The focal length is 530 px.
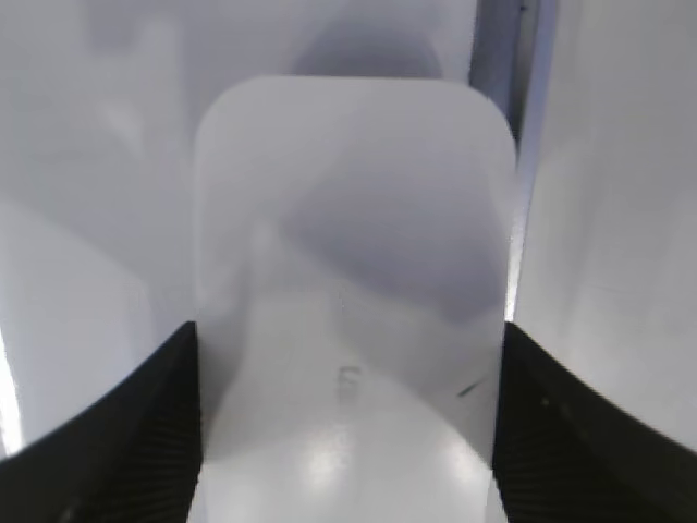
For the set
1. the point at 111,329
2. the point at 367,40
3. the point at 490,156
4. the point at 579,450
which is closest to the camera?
the point at 579,450

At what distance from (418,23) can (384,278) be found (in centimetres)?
6.0

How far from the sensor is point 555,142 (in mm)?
135

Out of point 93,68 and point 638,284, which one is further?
point 638,284

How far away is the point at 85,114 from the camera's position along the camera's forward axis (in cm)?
12.8

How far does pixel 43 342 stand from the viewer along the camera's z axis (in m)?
0.149

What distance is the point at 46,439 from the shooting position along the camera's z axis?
75 millimetres

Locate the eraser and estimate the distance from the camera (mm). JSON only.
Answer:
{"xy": [354, 283], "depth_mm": 105}

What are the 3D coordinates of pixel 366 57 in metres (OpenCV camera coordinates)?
(0.004, -0.043, 0.125)

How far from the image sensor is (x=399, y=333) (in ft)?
0.348

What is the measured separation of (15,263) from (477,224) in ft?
0.387

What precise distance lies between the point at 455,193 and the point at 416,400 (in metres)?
0.042

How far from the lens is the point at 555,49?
12.8cm

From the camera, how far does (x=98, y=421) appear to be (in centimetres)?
7.9

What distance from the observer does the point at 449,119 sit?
0.102 meters

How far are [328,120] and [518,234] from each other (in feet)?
0.222

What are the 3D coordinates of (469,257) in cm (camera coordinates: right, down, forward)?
(2.3, 0.3, 10.4)

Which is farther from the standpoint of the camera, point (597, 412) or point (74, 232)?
point (74, 232)
